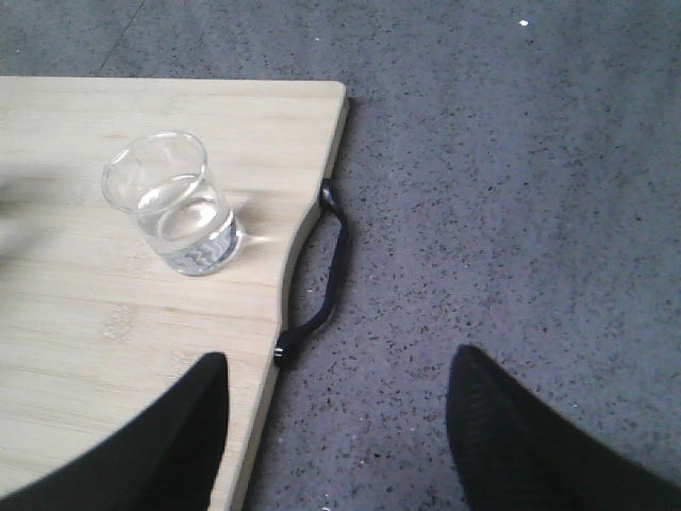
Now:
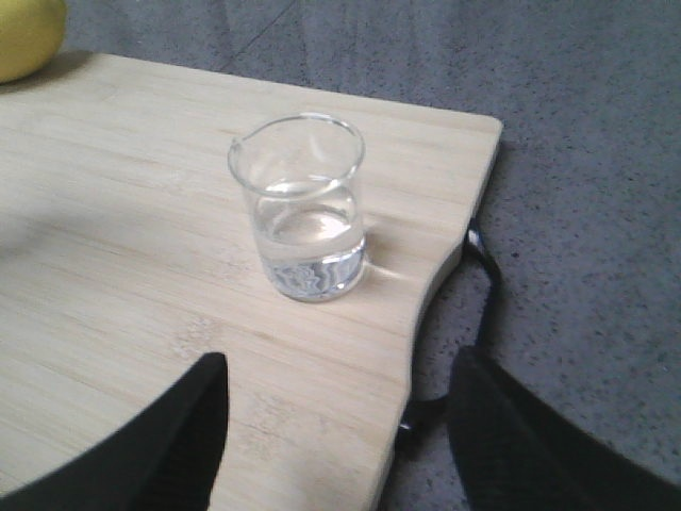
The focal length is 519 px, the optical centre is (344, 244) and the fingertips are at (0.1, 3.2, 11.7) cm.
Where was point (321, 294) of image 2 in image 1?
[210, 267]
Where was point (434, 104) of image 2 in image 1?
[293, 72]
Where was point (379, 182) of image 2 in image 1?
[246, 161]
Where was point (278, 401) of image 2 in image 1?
[187, 354]
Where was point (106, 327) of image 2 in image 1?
[48, 328]
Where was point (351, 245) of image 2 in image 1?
[222, 227]
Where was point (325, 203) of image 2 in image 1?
[196, 195]
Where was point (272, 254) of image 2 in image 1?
[164, 248]
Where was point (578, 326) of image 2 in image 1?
[408, 247]
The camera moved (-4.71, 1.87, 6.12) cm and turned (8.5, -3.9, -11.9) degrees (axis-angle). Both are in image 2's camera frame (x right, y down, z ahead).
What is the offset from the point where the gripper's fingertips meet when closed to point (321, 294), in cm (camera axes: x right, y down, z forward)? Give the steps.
Match in image 1: (210, 267)
Lens distortion: small
Corrected for the turn = (210, 267) rotated by (-8.5, 3.9, 11.9) degrees = (236, 319)
Parallax in x = 236 - 321 = -85 px
Pixels from centre = 236 - 344 = -108 px
Depth = (focal length · move right - pixels from centre · move ahead) / parallax = (519 · (-4.71) - (-108) · 6.12) / (-85) = (-2444.49 - (-660.96)) / (-85) = -1783.53 / (-85) = 21.0 cm
Right of the camera = (x - centre x) · depth / focal length = (321 - 344) · 21.0 / 519 = -0.9 cm
Down from the camera = (y - centre y) · depth / focal length = (294 - 244) · 21.0 / 519 = 2.0 cm
Offset = (right, down, depth) - fingertips = (-0.9, 2.0, 21.0) - (0.1, 3.2, 11.7) = (-1.0, -1.2, 9.3) cm
If I closed now, would that point be between the fingertips? no
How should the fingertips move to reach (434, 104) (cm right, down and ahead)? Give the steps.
Match in image 1: (293, 72)
Lens distortion: small
Corrected for the turn = (293, 72) rotated by (-8.5, 3.9, 11.9) degrees = (357, 151)
Parallax in x = 357 - 434 = -77 px
Pixels from centre = 357 - 344 = 13 px
Depth = (focal length · move right - pixels from centre · move ahead) / parallax = (519 · (-4.71) - 13 · 6.12) / (-77) = (-2444.49 - 79.56) / (-77) = -2524.05 / (-77) = 32.8 cm
Right of the camera = (x - centre x) · depth / focal length = (434 - 344) · 32.8 / 519 = 5.7 cm
Down from the camera = (y - centre y) · depth / focal length = (104 - 244) · 32.8 / 519 = -8.8 cm
Offset = (right, down, depth) - fingertips = (5.7, -8.8, 32.8) - (0.1, 3.2, 11.7) = (5.6, -12.0, 21.1) cm
If I closed now, would that point be between the fingertips? no
